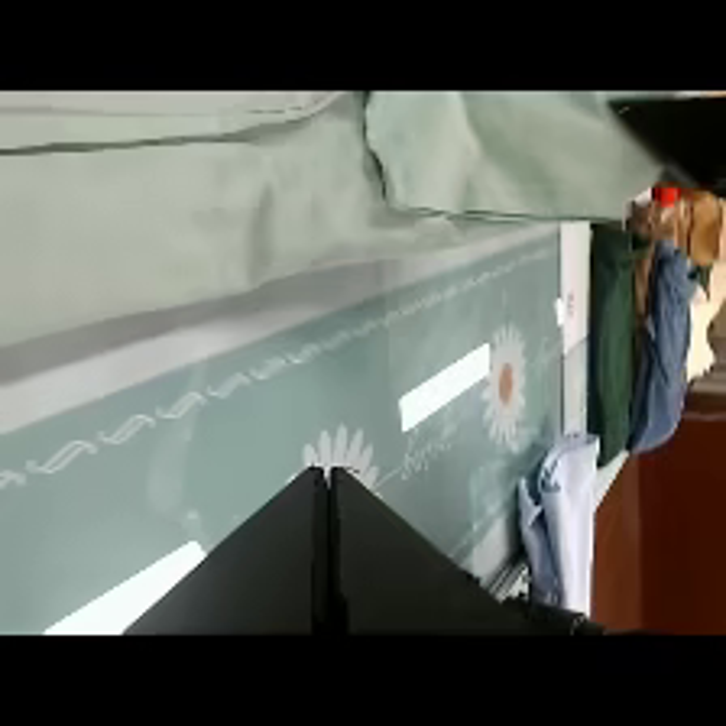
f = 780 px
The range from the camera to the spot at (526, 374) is 793 mm.
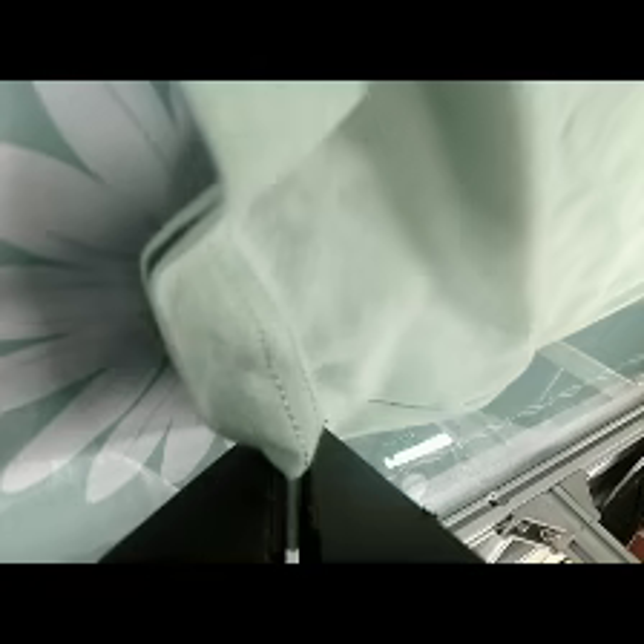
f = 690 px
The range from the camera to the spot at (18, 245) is 106 mm.
